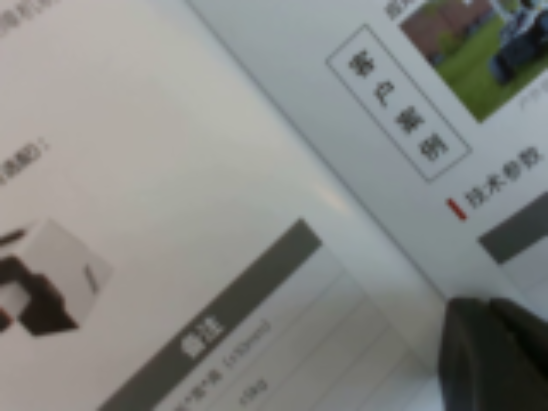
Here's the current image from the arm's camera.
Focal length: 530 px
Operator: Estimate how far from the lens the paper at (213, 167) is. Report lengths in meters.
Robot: 0.118
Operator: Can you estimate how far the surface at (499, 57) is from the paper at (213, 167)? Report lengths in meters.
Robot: 0.069
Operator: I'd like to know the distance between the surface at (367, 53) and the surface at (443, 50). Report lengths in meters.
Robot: 0.017
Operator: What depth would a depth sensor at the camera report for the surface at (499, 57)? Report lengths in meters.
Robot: 0.123
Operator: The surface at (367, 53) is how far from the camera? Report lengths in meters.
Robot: 0.121
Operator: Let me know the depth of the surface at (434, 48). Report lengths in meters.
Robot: 0.122
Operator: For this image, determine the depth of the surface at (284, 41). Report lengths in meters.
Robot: 0.119
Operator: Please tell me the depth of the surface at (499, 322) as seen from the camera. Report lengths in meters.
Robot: 0.100
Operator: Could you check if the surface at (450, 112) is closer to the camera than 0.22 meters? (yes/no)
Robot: Yes
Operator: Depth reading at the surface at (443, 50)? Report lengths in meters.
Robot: 0.122
